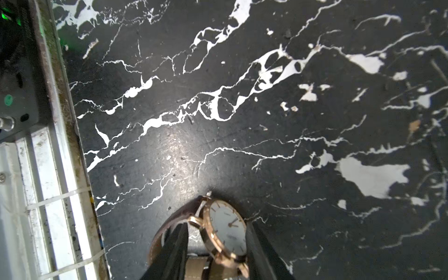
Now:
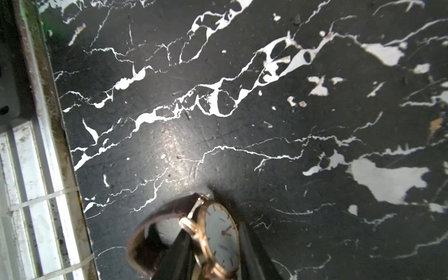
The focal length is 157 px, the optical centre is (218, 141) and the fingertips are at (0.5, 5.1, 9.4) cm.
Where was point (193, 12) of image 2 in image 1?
[195, 28]
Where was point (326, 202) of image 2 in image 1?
[318, 197]
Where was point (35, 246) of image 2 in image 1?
[49, 243]
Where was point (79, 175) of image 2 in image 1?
[92, 176]
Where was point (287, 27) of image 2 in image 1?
[279, 40]
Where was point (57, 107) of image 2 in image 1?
[71, 114]
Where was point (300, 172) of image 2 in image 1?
[293, 170]
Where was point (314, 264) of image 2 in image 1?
[308, 255]
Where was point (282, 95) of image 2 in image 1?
[276, 101]
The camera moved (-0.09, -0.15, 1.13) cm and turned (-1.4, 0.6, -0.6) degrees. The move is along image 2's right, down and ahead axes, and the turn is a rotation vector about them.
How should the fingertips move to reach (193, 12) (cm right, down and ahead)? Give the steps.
In image 1: (195, 28)
Lens distortion: small
Without the rotation = (195, 28) rotated by (1.4, -0.6, 0.6) degrees = (194, 22)
Shift in y = 22 - 12 = 10 px
Pixels from centre = 22 - 141 = -119 px
Depth = (focal length * move down - pixels from centre * move ahead) / shift = (157 * (-0.15) - (-119) * 1.13) / 10 = (-23.55 - (-134.47)) / 10 = 110.92 / 10 = 11.1 cm
Right of the camera ~ -1.7 cm
Down from the camera ~ -8.5 cm
Offset = (right, down, depth) - fingertips = (-1.7, -8.5, 11.1) - (0.5, 5.1, 9.4) = (-2.2, -13.6, 1.7) cm
Between the fingers? no
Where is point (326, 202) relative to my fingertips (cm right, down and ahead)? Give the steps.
In image 1: (318, 197)
Lens distortion: small
Without the rotation = (318, 197) rotated by (1.4, -0.6, 0.6) degrees = (314, 193)
Shift in x = 314 - 326 = -12 px
Pixels from centre = 314 - 218 = 96 px
Depth = (focal length * move right - pixels from centre * move ahead) / shift = (157 * (-0.09) - 96 * 1.13) / (-12) = (-14.13 - 108.48) / (-12) = -122.61 / (-12) = 10.2 cm
Right of the camera ~ 7.1 cm
Down from the camera ~ 3.7 cm
Offset = (right, down, depth) - fingertips = (7.1, 3.7, 10.2) - (0.5, 5.1, 9.4) = (6.6, -1.4, 0.8) cm
Between the fingers? no
